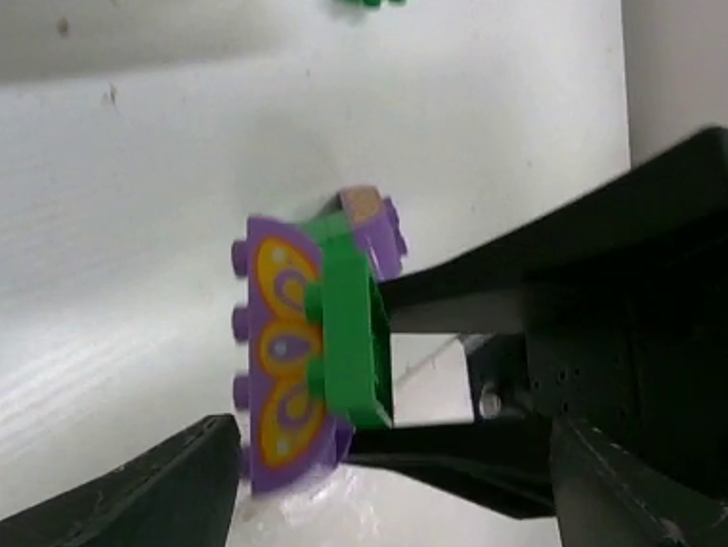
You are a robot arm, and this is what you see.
Quick sanity check: is the joined purple lego at (278, 358) closer than 5.4 centimetres to the end effector tips? Return a boolean. true
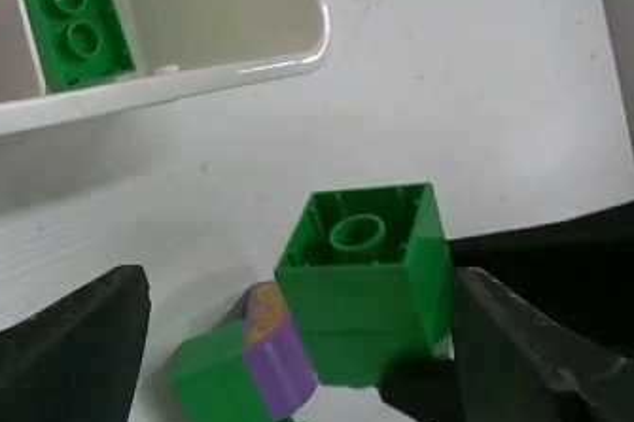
Quick sanity check: is the tray at (296, 42) closer than 27 centimetres to the end effector tips? Return a boolean. true
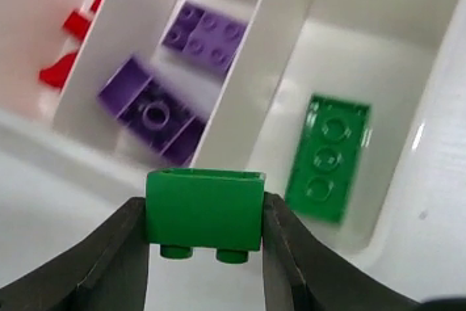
Quick sanity check: is the long green brick at (330, 156) closer than 5.6 centimetres to the end effector tips? Return a boolean. false
